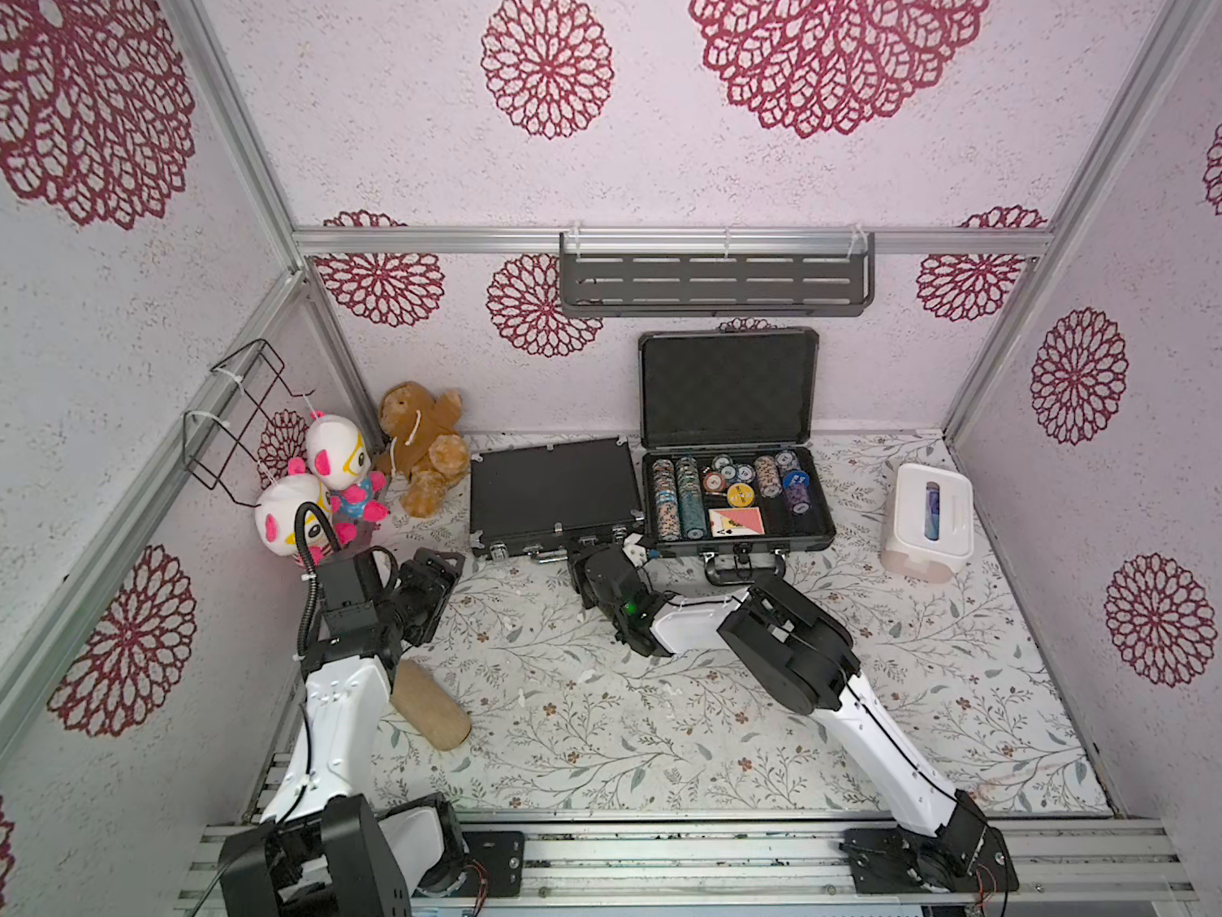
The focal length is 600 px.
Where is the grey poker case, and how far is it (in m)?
(733, 478), 1.137 m
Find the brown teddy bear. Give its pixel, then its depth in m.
(427, 451), 1.012 m
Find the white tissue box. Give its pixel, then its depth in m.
(934, 535), 0.988 m
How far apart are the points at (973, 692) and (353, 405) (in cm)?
118.7
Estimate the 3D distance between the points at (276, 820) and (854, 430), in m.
1.165
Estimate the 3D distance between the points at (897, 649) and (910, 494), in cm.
26.7
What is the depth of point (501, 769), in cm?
83.3
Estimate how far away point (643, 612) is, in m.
0.846
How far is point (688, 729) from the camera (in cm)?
86.5
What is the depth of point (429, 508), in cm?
102.9
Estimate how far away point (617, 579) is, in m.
0.821
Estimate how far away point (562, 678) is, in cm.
91.4
